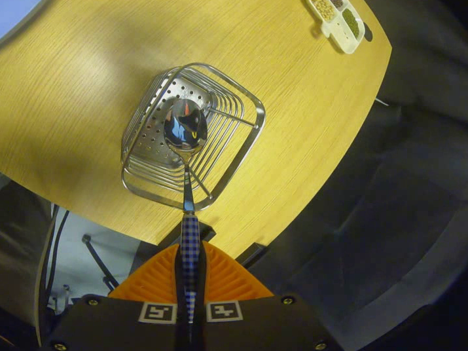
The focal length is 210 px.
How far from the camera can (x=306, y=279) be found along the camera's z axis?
24.42 inches

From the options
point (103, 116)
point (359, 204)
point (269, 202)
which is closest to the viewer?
point (103, 116)

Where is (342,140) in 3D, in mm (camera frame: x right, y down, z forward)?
(211, -70, 368)

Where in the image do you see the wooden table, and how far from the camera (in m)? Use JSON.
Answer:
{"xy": [109, 49], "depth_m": 0.150}

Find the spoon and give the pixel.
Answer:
[186, 127]

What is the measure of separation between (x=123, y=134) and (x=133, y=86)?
5.9 cm

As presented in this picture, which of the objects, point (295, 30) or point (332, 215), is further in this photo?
point (332, 215)

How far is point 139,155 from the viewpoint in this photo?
0.21 m

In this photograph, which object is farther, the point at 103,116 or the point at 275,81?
the point at 275,81

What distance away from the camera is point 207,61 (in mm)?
204

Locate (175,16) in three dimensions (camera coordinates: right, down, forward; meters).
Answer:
(-0.051, -0.195, 0.162)

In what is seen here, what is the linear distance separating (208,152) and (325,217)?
56.4 cm

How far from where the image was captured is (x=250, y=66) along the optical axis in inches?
9.02

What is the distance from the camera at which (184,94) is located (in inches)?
8.11

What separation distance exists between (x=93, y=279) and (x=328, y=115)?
1251mm

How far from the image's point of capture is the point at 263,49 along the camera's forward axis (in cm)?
22.6

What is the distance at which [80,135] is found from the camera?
176 mm

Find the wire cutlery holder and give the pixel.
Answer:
(227, 170)

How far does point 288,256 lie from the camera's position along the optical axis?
0.69m

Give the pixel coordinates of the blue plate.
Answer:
(17, 9)

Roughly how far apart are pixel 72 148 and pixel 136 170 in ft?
0.25
